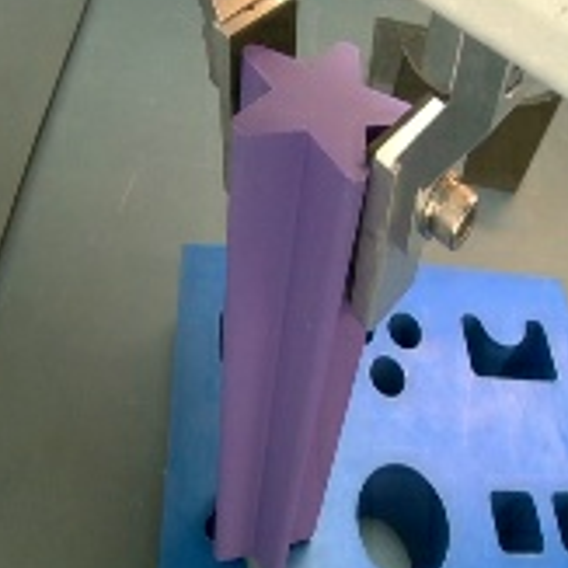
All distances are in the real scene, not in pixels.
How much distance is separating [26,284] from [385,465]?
0.232 m

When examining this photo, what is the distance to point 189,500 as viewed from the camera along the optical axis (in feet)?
0.764

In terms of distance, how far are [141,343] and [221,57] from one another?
215 mm

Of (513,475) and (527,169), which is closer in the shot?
(513,475)

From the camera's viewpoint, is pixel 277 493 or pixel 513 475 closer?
pixel 277 493

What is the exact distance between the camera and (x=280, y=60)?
0.449 feet

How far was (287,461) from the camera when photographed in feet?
0.556

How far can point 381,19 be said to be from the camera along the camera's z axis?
0.476 meters

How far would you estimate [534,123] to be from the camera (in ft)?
1.346

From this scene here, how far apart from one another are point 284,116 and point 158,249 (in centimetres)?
25.4

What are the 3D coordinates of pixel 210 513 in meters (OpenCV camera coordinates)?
(-0.032, 0.075, 0.232)

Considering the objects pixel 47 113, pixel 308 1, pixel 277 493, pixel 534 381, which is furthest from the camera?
pixel 308 1

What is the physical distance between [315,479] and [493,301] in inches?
6.62

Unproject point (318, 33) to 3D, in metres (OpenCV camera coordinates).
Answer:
(0.032, -0.174, 0.519)

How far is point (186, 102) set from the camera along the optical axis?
442 millimetres

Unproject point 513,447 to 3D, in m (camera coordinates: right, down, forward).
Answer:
(0.115, 0.062, 0.270)

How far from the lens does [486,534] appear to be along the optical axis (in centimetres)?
24.5

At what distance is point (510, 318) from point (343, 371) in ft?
0.607

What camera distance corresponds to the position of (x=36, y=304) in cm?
33.0

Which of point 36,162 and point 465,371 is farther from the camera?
point 36,162

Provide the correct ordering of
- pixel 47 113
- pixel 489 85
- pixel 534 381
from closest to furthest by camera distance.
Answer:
pixel 489 85, pixel 534 381, pixel 47 113

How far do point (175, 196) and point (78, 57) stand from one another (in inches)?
5.63

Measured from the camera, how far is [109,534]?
0.269 m
